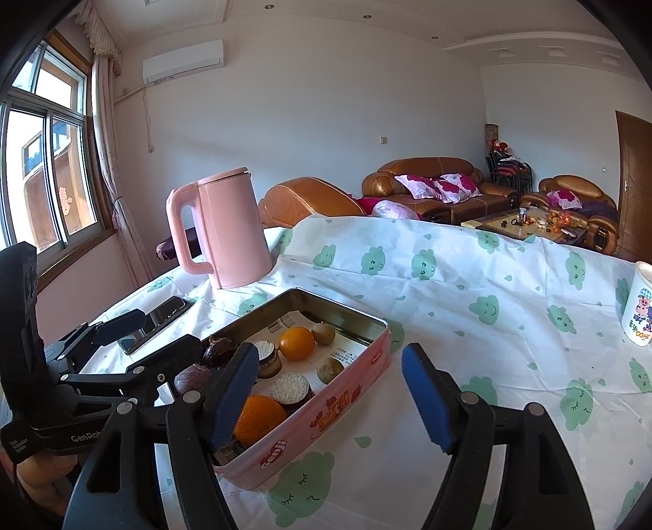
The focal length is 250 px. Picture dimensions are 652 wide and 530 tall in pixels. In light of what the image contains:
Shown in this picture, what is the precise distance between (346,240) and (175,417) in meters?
0.442

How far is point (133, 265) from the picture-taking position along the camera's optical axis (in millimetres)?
1627

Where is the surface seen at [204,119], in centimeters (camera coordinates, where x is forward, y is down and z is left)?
(177.7, -152.0, 116.9)

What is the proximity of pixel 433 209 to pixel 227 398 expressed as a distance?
231.4 cm

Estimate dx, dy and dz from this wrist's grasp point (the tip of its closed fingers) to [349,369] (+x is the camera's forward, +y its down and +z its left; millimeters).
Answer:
(63, 35, -15)

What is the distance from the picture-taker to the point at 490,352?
224 mm

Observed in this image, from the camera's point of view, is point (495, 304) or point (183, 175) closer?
point (495, 304)

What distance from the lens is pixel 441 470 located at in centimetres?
13.4

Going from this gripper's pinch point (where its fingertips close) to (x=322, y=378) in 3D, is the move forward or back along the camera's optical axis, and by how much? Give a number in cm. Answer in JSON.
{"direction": "forward", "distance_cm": 9.0}

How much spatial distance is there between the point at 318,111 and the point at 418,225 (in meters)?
2.459

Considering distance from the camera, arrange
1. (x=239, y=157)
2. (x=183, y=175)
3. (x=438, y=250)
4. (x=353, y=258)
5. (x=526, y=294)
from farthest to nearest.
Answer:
1. (x=239, y=157)
2. (x=183, y=175)
3. (x=353, y=258)
4. (x=438, y=250)
5. (x=526, y=294)

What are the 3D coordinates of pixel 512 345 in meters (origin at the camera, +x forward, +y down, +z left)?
(0.223, 0.074, -0.209)

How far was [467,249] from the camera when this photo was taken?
369 mm

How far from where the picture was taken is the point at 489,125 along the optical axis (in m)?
3.195

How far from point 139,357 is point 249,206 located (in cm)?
32.5

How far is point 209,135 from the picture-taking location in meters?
1.863

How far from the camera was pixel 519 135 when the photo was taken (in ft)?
9.009

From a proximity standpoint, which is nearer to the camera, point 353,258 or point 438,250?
point 438,250

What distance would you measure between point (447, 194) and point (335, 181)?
1.222 metres

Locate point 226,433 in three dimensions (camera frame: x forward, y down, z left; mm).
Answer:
(70, 53, 36)

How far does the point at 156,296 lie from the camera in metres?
0.419

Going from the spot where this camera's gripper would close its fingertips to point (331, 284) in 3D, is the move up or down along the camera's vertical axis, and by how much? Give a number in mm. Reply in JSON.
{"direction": "up", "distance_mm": 31}

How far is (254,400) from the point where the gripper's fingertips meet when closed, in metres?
0.097

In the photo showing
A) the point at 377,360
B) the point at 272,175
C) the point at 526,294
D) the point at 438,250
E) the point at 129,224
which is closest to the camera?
the point at 377,360

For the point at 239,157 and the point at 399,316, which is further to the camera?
the point at 239,157

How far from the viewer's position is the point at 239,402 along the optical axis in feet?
0.284

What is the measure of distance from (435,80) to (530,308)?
3.965 m
